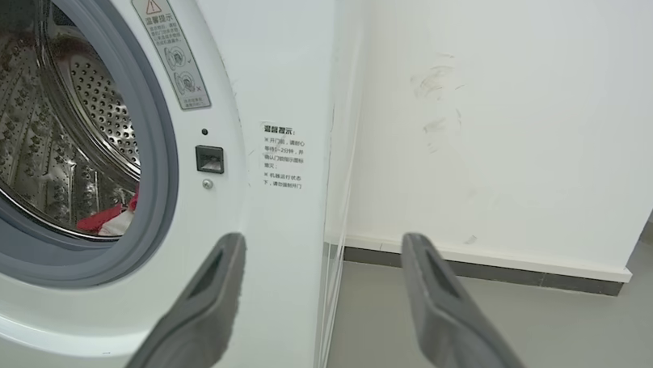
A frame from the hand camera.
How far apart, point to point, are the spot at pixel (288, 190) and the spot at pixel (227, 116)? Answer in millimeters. 73 mm
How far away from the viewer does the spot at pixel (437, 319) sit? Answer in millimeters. 81 mm
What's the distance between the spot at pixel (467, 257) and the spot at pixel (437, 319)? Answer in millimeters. 961 mm
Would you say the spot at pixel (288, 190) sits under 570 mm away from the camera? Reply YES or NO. YES
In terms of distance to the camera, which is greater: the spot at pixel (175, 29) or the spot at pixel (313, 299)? the spot at pixel (313, 299)
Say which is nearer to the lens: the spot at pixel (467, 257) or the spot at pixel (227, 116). the spot at pixel (227, 116)
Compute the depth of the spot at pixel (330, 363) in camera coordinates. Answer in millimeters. 728 mm
